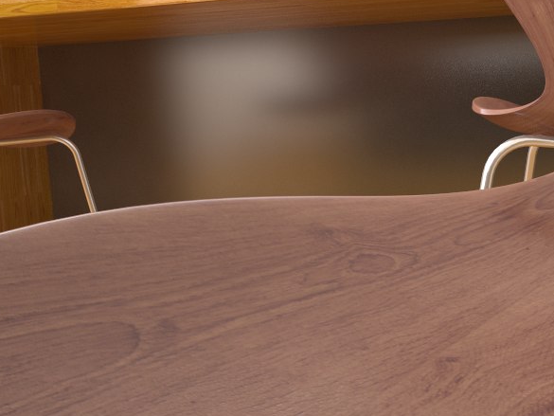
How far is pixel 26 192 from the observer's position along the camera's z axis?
2.33 m

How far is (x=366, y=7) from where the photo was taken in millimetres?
1472

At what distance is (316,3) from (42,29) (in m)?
0.66

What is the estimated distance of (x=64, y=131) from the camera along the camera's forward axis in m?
1.53

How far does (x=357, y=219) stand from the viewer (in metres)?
0.24

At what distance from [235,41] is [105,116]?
0.44 meters

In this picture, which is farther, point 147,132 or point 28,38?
point 147,132

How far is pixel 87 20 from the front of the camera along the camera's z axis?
156cm

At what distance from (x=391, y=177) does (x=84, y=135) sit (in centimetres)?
88

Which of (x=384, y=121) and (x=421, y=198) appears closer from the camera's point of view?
(x=421, y=198)

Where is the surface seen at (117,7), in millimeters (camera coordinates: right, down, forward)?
(-250, -318, 1359)

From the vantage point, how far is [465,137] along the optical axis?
6.14 ft

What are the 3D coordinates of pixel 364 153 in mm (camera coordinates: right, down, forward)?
(207, -130, 1984)

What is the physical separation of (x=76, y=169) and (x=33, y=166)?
11 centimetres

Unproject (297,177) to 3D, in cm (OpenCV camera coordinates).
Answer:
(5, -7, 207)

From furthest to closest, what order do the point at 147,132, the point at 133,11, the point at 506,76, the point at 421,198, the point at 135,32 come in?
the point at 147,132 → the point at 135,32 → the point at 506,76 → the point at 133,11 → the point at 421,198

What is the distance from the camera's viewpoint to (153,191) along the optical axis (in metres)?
2.26

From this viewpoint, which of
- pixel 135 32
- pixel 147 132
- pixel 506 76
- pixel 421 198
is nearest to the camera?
pixel 421 198

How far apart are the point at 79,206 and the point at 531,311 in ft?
7.42

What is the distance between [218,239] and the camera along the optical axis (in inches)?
8.0

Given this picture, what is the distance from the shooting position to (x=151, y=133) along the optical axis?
2238 millimetres

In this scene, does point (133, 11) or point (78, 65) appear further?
point (78, 65)

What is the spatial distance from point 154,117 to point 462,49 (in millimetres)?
832
